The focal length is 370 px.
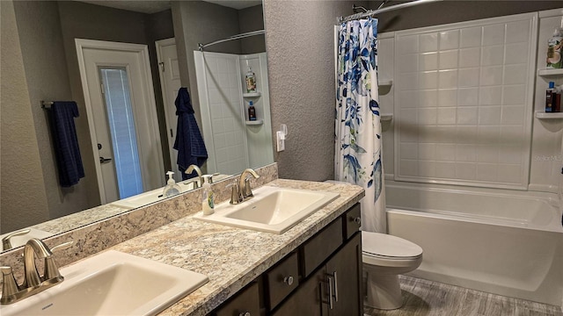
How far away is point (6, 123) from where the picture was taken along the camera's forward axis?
3.38ft

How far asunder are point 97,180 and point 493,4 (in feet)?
10.4

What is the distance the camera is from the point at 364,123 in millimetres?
2588

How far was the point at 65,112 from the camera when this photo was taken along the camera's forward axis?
1.17 m

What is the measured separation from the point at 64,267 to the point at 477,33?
326 centimetres

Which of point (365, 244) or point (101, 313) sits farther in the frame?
point (365, 244)

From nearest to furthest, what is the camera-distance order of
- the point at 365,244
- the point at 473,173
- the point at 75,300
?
the point at 75,300
the point at 365,244
the point at 473,173

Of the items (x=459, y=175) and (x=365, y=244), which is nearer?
(x=365, y=244)

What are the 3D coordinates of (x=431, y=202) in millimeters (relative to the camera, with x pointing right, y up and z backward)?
(1395, -413, -3395)

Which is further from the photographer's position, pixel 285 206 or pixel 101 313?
pixel 285 206

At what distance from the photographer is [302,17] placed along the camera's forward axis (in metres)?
2.41

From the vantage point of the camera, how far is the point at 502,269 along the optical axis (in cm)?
234

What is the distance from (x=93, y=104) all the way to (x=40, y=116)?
0.18 meters

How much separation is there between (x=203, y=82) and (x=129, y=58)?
16.3 inches

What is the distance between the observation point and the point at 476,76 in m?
3.08

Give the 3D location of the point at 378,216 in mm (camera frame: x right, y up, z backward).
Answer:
(703, -423, -2639)

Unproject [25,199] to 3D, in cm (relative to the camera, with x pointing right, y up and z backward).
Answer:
(-76, -12, -108)

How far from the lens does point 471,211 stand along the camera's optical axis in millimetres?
3193

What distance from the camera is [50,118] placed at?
1.13m

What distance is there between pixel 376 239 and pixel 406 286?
52 cm

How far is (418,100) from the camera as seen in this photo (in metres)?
3.35

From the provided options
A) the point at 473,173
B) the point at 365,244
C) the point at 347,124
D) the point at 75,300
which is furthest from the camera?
the point at 473,173

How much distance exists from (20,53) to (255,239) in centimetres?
91
